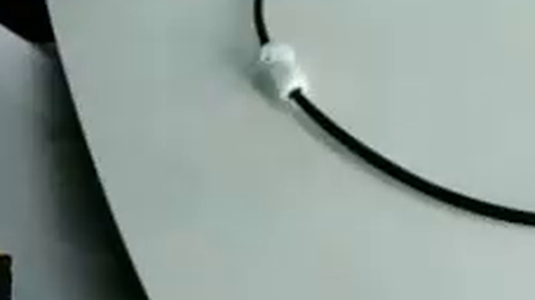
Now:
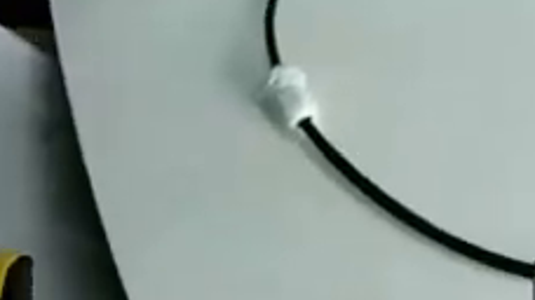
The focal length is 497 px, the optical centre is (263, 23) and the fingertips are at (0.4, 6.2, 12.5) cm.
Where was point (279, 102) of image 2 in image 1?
[270, 76]
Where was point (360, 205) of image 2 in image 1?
[350, 164]
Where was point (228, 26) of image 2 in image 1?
[220, 14]
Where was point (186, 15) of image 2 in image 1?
[179, 7]
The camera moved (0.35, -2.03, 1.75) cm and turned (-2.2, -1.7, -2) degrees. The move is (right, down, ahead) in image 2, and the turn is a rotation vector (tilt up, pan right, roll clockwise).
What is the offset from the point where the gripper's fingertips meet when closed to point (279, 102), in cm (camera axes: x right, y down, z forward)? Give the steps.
Same point in image 1: (270, 76)
Lens distortion: small
With the camera's turn undone = (270, 76) rotated by (2.2, 1.7, 2) degrees = (283, 57)
Shift in y = 57 - 102 = -45 px
Pixels from centre = 57 - 23 = 34 px
Depth = (focal length * move down - pixels from centre * move ahead) / shift = (497 * (-2.03) - 34 * 1.75) / (-45) = (-1008.91 - 59.5) / (-45) = -1068.41 / (-45) = 23.7 cm
Right of the camera = (x - centre x) * depth / focal length = (279 - 263) * 23.7 / 497 = 0.8 cm
Down from the camera = (y - centre y) * depth / focal length = (102 - 23) * 23.7 / 497 = 3.8 cm
Offset = (right, down, depth) - fingertips = (0.8, 3.8, 23.7) - (0.4, 6.2, 12.5) = (0.4, -2.4, 11.2) cm
Between the fingers? no
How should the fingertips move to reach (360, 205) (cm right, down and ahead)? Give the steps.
Same point in image 1: (350, 164)
Lens distortion: too large to triangulate
Depth ≈ 20.5 cm
Right of the camera ≈ 4.2 cm
Down from the camera ≈ 8.0 cm
Offset = (right, down, depth) - fingertips = (4.2, 8.0, 20.5) - (0.4, 6.2, 12.5) = (3.8, 1.8, 8.0) cm
Between the fingers? no
